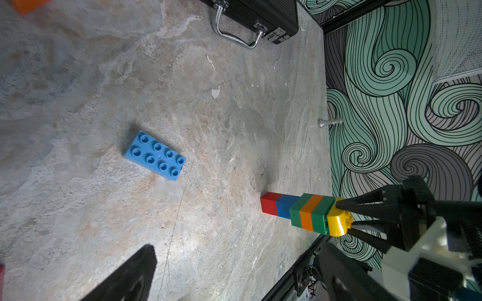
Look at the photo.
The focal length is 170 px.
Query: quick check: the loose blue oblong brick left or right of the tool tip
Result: left
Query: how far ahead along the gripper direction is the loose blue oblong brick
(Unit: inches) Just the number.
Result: 4.5
